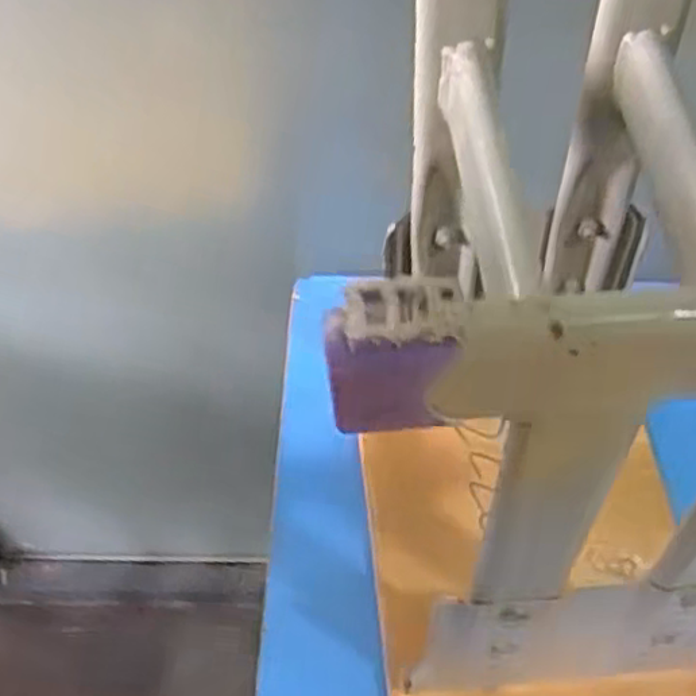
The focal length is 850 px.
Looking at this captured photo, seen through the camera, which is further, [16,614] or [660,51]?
[16,614]

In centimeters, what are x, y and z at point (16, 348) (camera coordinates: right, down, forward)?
(-33.1, 1.0, 90.7)

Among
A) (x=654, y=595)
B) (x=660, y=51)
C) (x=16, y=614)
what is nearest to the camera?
(x=654, y=595)

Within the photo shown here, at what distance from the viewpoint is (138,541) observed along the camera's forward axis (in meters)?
1.286

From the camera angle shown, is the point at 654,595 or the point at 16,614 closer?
the point at 654,595

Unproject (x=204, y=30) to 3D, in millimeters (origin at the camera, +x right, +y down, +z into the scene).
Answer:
(-89, -195, 606)

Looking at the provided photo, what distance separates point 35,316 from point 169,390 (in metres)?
0.142

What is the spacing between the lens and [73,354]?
88.9 cm

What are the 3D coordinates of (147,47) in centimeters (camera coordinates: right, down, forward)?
(-13.0, -19.0, 62.9)

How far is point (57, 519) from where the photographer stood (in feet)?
4.125

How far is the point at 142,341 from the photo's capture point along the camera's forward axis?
2.771 ft

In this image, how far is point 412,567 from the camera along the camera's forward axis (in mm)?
618

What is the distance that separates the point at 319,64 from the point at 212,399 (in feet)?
1.323

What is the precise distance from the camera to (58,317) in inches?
33.00

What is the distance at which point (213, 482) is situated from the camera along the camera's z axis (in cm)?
120.3

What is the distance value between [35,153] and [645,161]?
1.503 feet

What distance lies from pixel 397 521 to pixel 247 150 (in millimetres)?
298

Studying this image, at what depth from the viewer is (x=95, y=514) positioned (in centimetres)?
125.4

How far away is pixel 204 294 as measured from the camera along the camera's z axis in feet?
2.585

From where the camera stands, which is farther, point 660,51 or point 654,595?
point 660,51

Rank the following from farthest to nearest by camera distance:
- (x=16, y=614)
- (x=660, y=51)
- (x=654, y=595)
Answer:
(x=16, y=614), (x=660, y=51), (x=654, y=595)

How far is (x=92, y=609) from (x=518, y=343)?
4.029 ft

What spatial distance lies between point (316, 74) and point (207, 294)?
243mm
